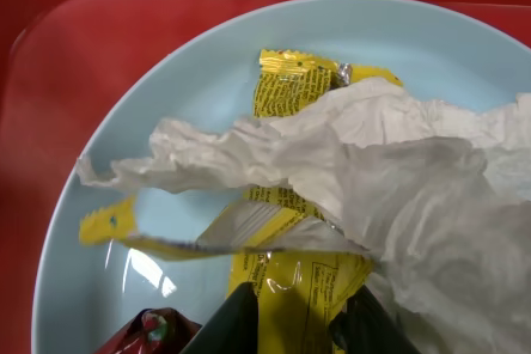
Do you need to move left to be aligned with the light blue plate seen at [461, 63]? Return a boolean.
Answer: false
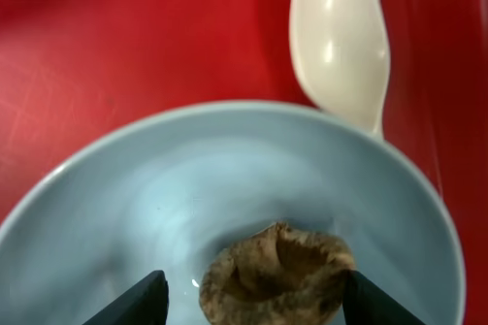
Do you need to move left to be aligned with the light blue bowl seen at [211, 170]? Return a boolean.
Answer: true
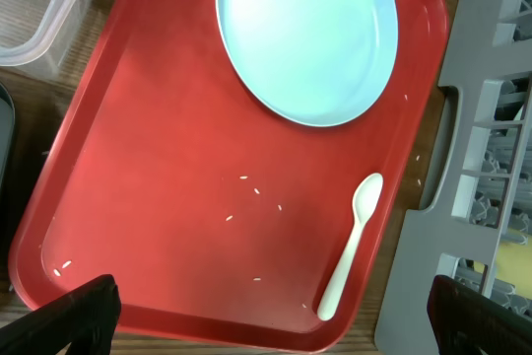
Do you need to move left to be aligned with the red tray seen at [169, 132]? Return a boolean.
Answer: true
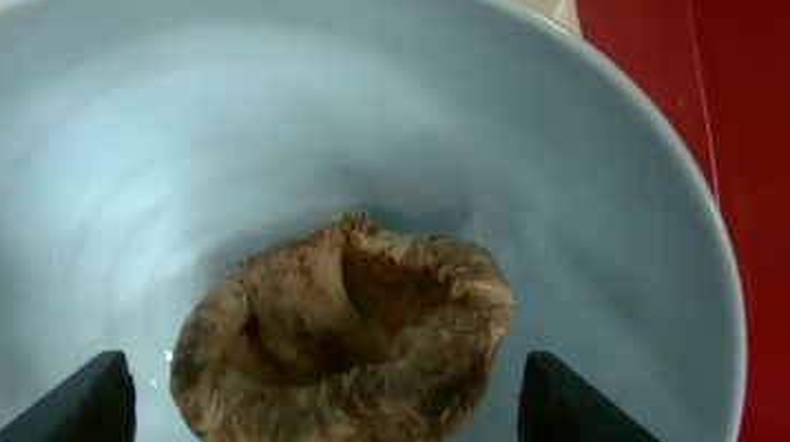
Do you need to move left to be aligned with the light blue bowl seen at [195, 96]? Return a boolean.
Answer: true
